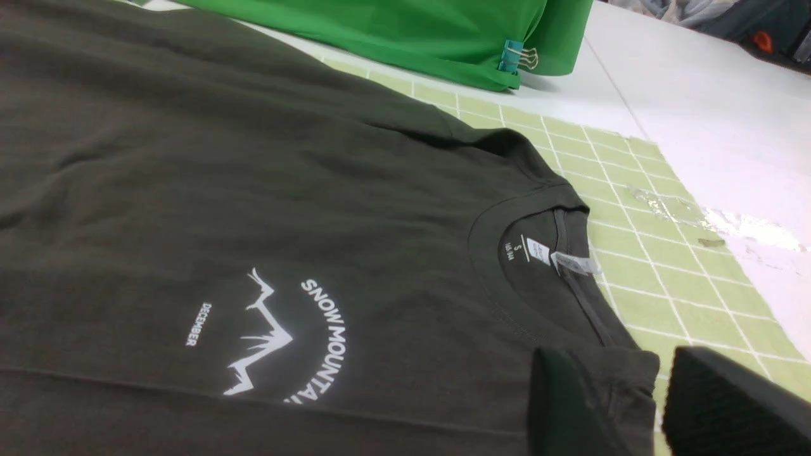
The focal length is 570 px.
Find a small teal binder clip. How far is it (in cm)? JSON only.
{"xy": [516, 56], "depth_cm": 58.1}
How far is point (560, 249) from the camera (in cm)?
38.5
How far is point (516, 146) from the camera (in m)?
0.48
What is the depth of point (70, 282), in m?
0.27
